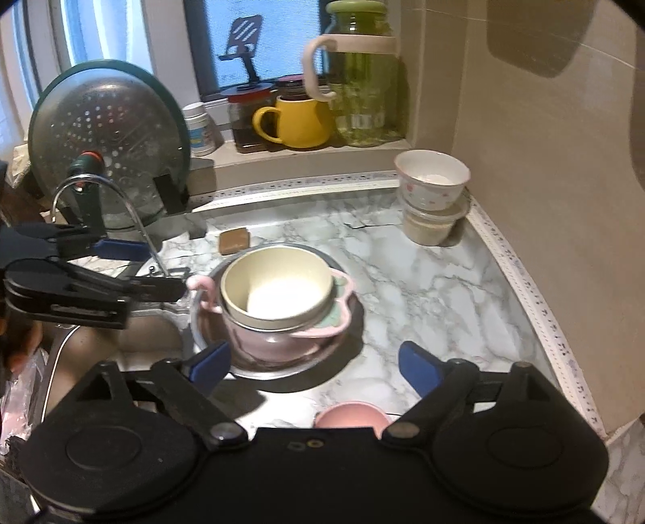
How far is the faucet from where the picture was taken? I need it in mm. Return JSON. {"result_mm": 322}
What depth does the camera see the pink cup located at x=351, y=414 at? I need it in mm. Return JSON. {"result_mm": 241}
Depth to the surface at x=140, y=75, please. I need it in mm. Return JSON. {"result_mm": 278}
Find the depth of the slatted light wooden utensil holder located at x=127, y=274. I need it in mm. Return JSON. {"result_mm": null}
